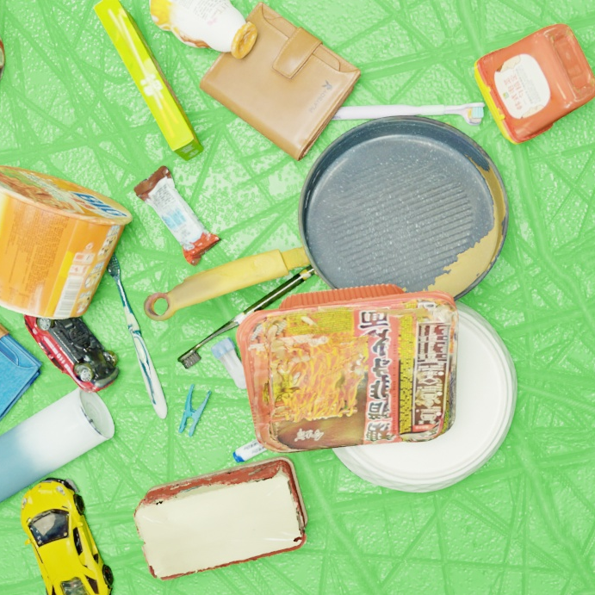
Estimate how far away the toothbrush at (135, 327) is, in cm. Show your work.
Opposite edges: (111, 258), (163, 418)
True size across the view ≈ 17.9 cm
Size in pixels = √((163 - 111)² + (418 - 258)²) = 168 px
Focal length ≈ 790 px
Distance = focal length · true size / size in pixels = 790 · 17.9 / 168 = 84.2 cm
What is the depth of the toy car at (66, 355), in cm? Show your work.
Opposite edges: (25, 315), (96, 391)
True size across the view ≈ 11.0 cm
Size in pixels = √((96 - 25)² + (391 - 315)²) = 104 px
Distance = focal length · true size / size in pixels = 790 · 11.0 / 104 = 83.6 cm
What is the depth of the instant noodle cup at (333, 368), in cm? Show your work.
Opposite edges: (244, 368), (455, 368)
True size across the view ≈ 19.0 cm
Size in pixels = 455 - 244 = 211 px
Distance = focal length · true size / size in pixels = 790 · 19.0 / 211 = 71.1 cm
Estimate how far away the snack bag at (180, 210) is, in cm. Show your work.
Opposite edges: (148, 177), (205, 252)
True size across the view ≈ 9.7 cm
Size in pixels = √((205 - 148)² + (252 - 177)²) = 94 px
Distance = focal length · true size / size in pixels = 790 · 9.7 / 94 = 81.5 cm
